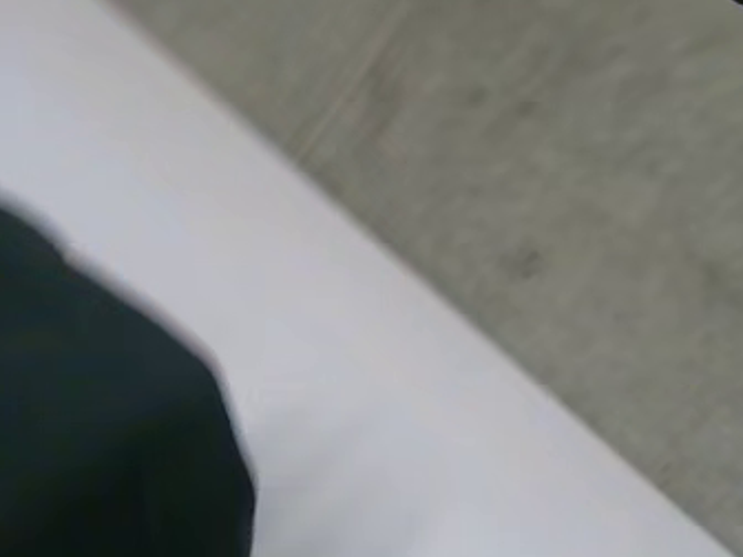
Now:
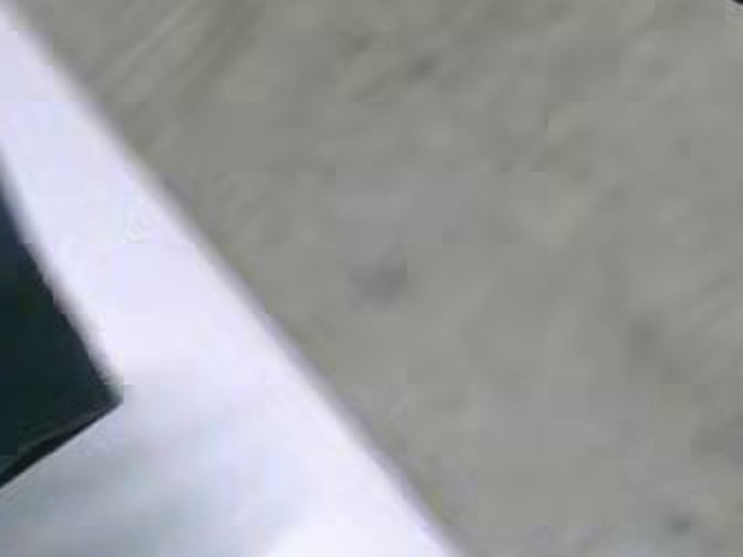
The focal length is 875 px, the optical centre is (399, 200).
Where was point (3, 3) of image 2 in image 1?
[221, 105]
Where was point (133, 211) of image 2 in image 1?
[343, 243]
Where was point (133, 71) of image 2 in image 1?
[320, 139]
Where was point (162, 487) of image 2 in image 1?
[407, 424]
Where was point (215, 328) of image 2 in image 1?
[413, 315]
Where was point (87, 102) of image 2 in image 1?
[292, 166]
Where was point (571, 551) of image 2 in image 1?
[683, 430]
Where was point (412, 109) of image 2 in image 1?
[521, 139]
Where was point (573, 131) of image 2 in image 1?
[639, 139]
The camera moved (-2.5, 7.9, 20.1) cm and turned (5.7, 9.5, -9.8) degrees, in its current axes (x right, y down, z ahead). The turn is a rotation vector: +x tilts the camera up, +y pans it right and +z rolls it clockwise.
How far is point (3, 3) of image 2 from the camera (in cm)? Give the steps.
Match in image 1: (221, 105)
Lens distortion: small
With the camera's turn undone = (221, 105) rotated by (-5.7, -9.5, 9.8) degrees = (78, 147)
Shift in y = 147 - 3 = 144 px
Pixels from centre = 147 - 200 = -53 px
Depth = (focal length × move down - pixels from centre × move ahead) / shift = (875 × 7.9 - (-53) × 20.1) / 144 = (6912.5 - (-1065.3)) / 144 = 7977.8 / 144 = 55.4 cm
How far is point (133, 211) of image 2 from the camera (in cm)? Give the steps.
Match in image 1: (343, 243)
Lens distortion: small
With the camera's turn undone = (343, 243) rotated by (-5.7, -9.5, 9.8) degrees = (179, 310)
Shift in y = 310 - 211 = 99 px
Pixels from centre = 310 - 200 = 110 px
Depth = (focal length × move down - pixels from centre × move ahead) / shift = (875 × 7.9 - 110 × 20.1) / 99 = (6912.5 - 2211) / 99 = 4701.5 / 99 = 47.5 cm
